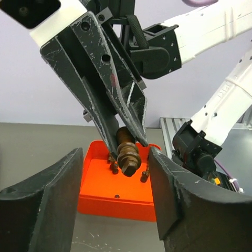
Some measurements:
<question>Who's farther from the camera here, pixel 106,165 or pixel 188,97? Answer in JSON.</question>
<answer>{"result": "pixel 188,97"}</answer>
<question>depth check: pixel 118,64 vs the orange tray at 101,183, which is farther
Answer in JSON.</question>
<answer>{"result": "orange tray at 101,183"}</answer>
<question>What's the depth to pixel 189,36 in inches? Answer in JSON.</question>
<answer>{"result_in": 11.3}</answer>
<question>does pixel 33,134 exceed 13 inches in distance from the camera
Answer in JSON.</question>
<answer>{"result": true}</answer>
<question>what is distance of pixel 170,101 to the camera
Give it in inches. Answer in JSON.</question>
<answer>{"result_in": 29.1}</answer>
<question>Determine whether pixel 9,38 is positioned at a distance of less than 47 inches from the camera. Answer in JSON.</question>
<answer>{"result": true}</answer>
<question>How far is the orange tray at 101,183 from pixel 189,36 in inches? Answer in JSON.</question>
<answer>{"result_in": 14.3}</answer>
